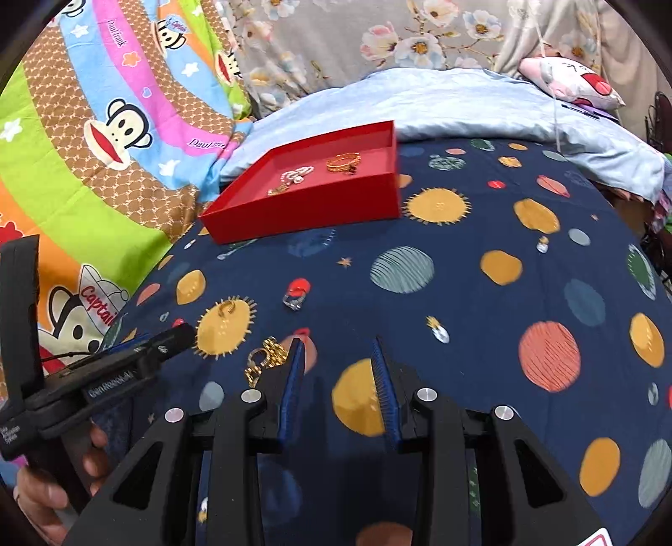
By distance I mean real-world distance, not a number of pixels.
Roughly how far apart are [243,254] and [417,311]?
0.205 metres

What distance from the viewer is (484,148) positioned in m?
0.326

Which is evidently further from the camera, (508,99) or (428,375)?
(508,99)

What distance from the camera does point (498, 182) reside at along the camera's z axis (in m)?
0.250

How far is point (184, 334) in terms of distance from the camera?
158 millimetres

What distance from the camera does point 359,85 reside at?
0.880 m

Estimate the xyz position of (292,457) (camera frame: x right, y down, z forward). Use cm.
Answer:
(-2.6, 10.0, 12.4)

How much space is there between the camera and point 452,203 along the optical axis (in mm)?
241

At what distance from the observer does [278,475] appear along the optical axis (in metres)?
0.117

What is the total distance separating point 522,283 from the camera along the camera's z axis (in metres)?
0.155

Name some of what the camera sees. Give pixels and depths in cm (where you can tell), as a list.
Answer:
- silver ring (295, 296)
- gold bangle (345, 161)
- red tray (303, 214): 26.0 cm
- navy planet-print sheet (483, 294): 16.1 cm
- small gold ring (225, 305)

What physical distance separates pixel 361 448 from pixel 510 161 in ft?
1.267

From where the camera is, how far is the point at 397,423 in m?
0.069

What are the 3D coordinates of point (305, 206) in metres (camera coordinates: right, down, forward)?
(-0.032, -0.076, 0.252)

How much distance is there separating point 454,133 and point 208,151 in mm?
562

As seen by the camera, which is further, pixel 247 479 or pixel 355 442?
pixel 355 442

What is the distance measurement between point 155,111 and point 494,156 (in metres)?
0.795
